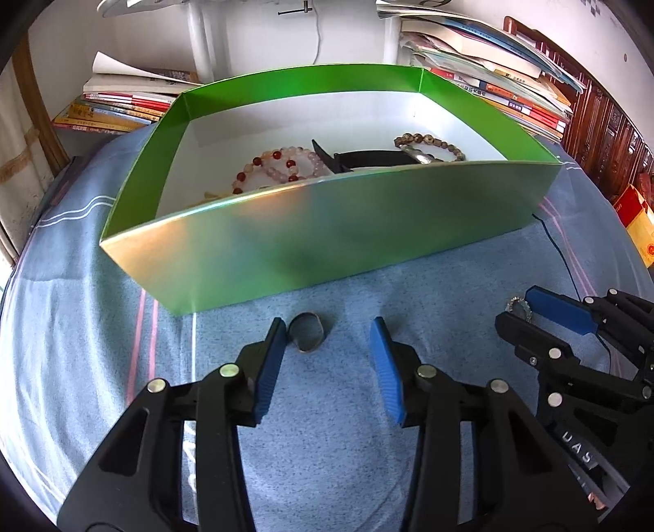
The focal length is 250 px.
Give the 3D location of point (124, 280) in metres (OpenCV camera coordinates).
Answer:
(-0.155, 0.016, 0.147)

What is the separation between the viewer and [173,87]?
0.274 meters

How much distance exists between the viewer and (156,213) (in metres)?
0.129

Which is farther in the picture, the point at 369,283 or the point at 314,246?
the point at 369,283

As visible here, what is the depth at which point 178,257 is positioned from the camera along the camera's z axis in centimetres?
9.3

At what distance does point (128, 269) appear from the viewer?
88 millimetres

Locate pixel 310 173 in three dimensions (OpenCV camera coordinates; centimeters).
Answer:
(-1.3, -7.1, 19.7)

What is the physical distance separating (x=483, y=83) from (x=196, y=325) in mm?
425

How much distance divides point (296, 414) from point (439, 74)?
1.460ft

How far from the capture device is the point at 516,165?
0.102m

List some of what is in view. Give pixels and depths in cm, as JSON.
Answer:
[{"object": "watch", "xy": [368, 160], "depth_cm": 19.3}, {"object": "green box", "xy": [327, 229], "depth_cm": 10.6}]

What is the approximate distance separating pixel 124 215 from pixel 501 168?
0.623ft

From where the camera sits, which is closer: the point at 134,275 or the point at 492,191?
the point at 134,275

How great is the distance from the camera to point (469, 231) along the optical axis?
14.6 cm

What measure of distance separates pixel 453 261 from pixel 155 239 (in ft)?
0.556

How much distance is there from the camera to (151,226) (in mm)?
75

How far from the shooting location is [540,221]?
17.4 cm
